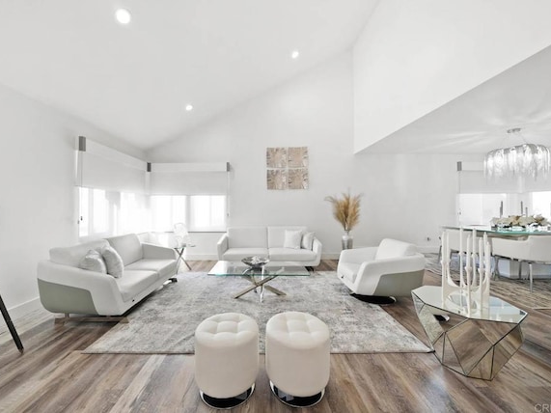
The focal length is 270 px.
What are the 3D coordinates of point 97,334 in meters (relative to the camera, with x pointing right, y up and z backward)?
(-1.68, -1.20, -2.42)

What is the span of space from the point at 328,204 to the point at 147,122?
13.3 ft

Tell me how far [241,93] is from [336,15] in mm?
2143

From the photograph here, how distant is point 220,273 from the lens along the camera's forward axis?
124 inches

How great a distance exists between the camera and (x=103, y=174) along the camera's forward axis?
4059mm

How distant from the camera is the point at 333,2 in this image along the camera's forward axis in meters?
4.23

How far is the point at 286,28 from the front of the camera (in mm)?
4091

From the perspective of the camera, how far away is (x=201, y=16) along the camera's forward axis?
296 centimetres

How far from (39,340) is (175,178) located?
3.91 m

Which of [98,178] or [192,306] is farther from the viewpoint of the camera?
[98,178]

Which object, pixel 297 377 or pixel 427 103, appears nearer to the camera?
pixel 297 377

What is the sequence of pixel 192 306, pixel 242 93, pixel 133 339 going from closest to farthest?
pixel 133 339 → pixel 192 306 → pixel 242 93

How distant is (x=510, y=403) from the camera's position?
1694 mm

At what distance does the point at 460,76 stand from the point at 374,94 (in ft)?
7.25

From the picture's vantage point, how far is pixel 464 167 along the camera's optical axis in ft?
20.5

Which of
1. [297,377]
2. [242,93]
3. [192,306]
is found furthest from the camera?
[242,93]

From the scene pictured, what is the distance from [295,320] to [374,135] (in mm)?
4144

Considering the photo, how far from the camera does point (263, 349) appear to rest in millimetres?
2222

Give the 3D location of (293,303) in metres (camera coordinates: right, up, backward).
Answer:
(0.21, -1.18, -3.23)

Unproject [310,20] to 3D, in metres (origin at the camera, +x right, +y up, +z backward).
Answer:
(0.55, 2.99, -4.30)

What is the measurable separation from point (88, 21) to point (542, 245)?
5.98 meters

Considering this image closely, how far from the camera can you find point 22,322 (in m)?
2.62
